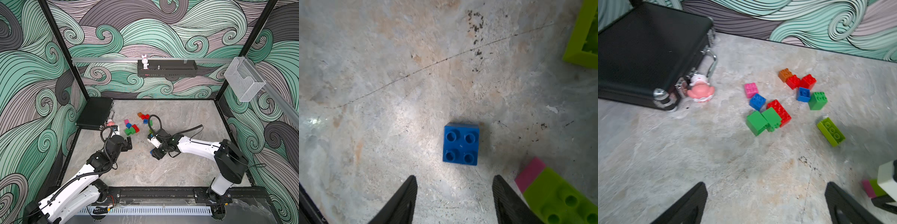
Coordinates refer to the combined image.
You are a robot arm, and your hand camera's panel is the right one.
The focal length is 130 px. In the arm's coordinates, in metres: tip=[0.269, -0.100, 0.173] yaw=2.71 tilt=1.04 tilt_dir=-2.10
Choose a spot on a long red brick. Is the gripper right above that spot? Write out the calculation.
Long red brick: at (780, 112)
Where the gripper would land: (750, 193)
Gap right in the image ≈ 0.060 m
Gap up in the image ≈ 0.161 m
Image right, in the arm's axes = (cos(yaw), sin(yaw)) = (cos(2.71), sin(2.71)) = (-0.908, 0.418)
Image up, in the arm's axes = (-sin(yaw), cos(yaw)) = (-0.418, -0.908)
Move = gap right × image right + gap up × image up = 0.060 × (-0.908, 0.418) + 0.161 × (-0.418, -0.908) = (-0.122, -0.121) m
New position = tip + move = (0.269, -0.100) + (-0.122, -0.121) = (0.147, -0.221) m
Distance to move = √((-0.122)² + (-0.121)²) = 0.172 m
Lined up (within 0.02 m)? 0.172 ≥ 0.02, so no
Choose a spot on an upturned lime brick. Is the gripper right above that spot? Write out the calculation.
Upturned lime brick: at (830, 131)
Where the gripper would land: (750, 193)
Gap right in the image ≈ 0.187 m
Gap up in the image ≈ 0.122 m
Image right, in the arm's axes = (cos(yaw), sin(yaw)) = (cos(2.71), sin(2.71)) = (-0.908, 0.418)
Image up, in the arm's axes = (-sin(yaw), cos(yaw)) = (-0.418, -0.908)
Move = gap right × image right + gap up × image up = 0.187 × (-0.908, 0.418) + 0.122 × (-0.418, -0.908) = (-0.221, -0.033) m
New position = tip + move = (0.269, -0.100) + (-0.221, -0.033) = (0.048, -0.133) m
Distance to move = √((-0.221)² + (-0.033)²) = 0.223 m
Lined up (within 0.02 m)? 0.223 ≥ 0.02, so no
